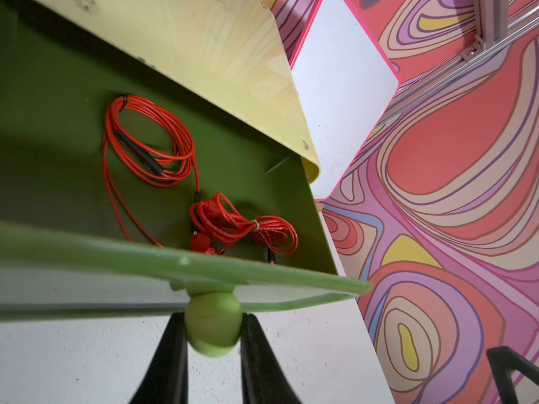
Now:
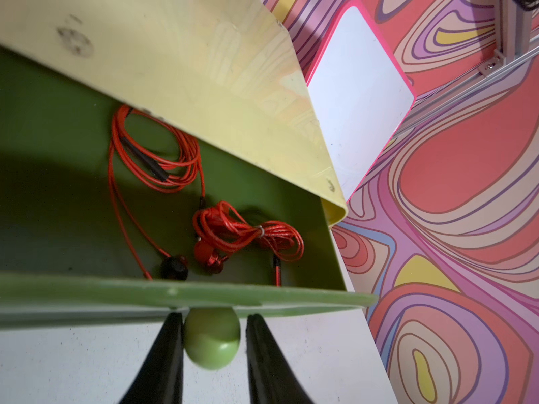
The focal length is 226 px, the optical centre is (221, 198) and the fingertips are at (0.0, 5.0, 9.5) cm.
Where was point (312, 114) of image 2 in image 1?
[297, 99]
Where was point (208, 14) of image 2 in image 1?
out of view
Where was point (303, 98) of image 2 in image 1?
[288, 79]
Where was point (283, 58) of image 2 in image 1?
[273, 44]
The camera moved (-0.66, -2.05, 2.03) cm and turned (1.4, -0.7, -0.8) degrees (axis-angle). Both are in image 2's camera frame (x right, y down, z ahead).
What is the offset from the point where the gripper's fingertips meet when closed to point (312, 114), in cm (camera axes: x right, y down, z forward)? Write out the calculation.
Same point in image 1: (297, 99)
Lens distortion: small, but non-square pixels can throw off triangulation
Depth ≈ 16.9 cm
Right of the camera ≈ 6.8 cm
Down from the camera ≈ -5.9 cm
From the fingertips = (right, down, depth) − fingertips = (6.8, -5.9, 16.9) − (0.0, 5.0, 9.5) = (6.8, -10.9, 7.4) cm
Is that point where the fingertips would close? no
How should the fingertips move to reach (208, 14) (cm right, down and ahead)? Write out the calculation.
Same point in image 1: out of view, so can't triangulate
Depth ≈ 13.3 cm
Right of the camera ≈ -0.8 cm
Down from the camera ≈ -10.1 cm
From the fingertips = (right, down, depth) − fingertips = (-0.8, -10.1, 13.3) − (0.0, 5.0, 9.5) = (-0.8, -15.1, 3.8) cm
Is that point where the fingertips would close? no
